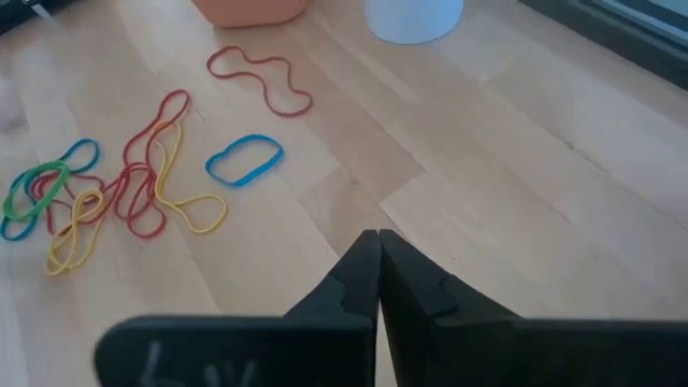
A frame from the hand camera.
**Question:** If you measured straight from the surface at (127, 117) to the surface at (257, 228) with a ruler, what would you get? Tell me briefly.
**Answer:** Roughly 20.6 cm.

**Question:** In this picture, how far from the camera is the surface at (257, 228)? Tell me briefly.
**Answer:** Close to 27.7 cm.

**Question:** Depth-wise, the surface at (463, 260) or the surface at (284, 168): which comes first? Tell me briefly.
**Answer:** The surface at (463, 260) sits closer.

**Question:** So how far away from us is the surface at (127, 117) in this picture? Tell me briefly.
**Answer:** It's roughly 36.0 cm from the lens.

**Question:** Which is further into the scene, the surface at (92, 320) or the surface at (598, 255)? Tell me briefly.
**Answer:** The surface at (92, 320) sits farther back.

